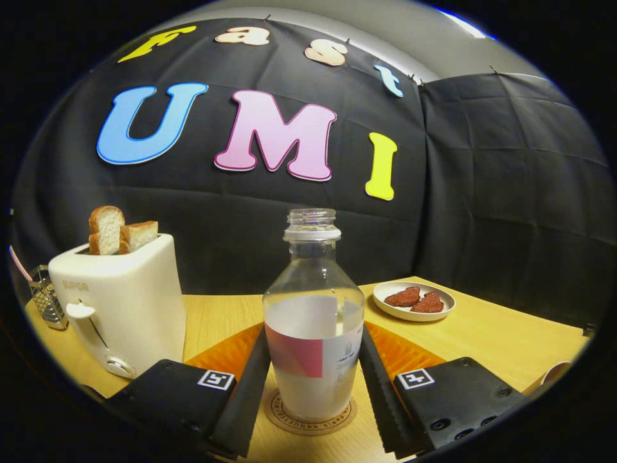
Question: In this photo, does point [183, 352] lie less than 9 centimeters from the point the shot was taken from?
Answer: Nope

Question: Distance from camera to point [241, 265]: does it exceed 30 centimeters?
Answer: Yep

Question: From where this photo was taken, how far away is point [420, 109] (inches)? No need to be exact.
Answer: 36 inches

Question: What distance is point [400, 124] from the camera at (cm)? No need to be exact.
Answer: 81 centimeters

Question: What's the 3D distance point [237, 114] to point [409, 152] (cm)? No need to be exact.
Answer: 77 centimeters

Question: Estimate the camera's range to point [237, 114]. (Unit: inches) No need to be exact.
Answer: 18 inches

